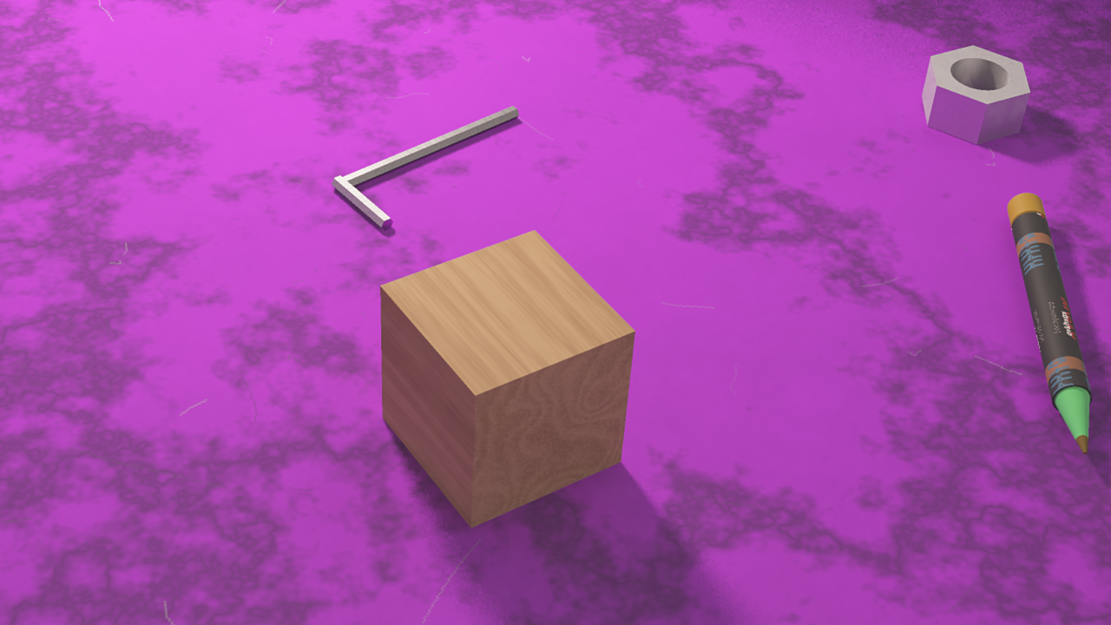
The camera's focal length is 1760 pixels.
Query: How much distance lies between the hex key located at 410,157 and the nut located at 975,95, point to point? (in inches)
Result: 7.6 in
Query: Quick one: is the nut located at 975,95 under 3.2 in wide?
Result: yes
Query: quick check: the nut located at 975,95 or the block located at 504,375 closer to cam?
Result: the block
Query: Checking: how far is the marker located at 1051,315 from the block located at 504,375? (in inches)
Result: 7.2 in
